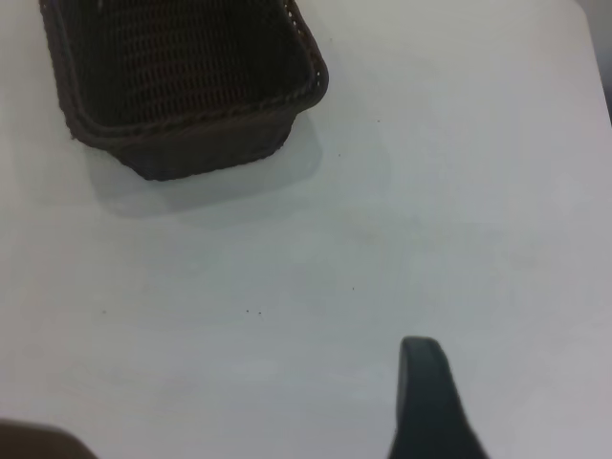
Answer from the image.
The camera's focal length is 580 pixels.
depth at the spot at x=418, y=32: 636 millimeters.
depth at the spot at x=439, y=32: 639 millimeters.
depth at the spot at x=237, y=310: 452 millimeters.
